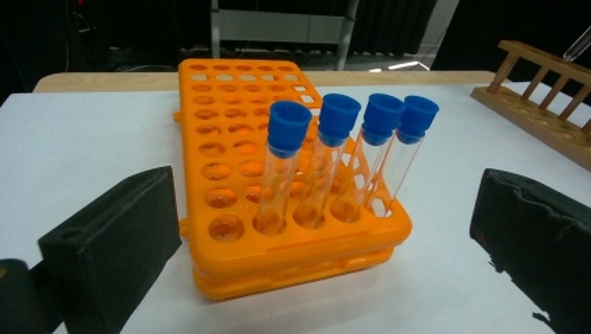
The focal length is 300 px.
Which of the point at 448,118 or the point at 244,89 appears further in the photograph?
the point at 448,118

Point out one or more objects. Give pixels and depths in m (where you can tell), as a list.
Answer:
- orange tube rack [279, 230]: 0.158 m
- wooden peg rack [551, 100]

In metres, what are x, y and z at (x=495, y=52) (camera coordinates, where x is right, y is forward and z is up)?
(0.798, 1.199, 0.463)

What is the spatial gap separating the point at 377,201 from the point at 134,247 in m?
0.134

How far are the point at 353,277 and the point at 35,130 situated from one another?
0.295 m

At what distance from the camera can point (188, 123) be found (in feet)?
0.727

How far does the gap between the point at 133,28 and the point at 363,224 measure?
1812 mm

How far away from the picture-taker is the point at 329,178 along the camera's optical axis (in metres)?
0.149

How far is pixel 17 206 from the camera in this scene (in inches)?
8.01

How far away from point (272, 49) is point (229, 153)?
2147 millimetres

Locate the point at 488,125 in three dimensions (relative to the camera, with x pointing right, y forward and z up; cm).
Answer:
(25.5, 39.7, 5.5)

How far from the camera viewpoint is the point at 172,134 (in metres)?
0.288

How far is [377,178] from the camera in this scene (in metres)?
0.165

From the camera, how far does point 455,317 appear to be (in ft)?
0.611

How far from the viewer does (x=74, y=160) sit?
24.4cm

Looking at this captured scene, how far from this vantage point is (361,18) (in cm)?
222.2

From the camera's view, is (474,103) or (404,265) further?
(474,103)

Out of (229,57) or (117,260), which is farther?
(229,57)
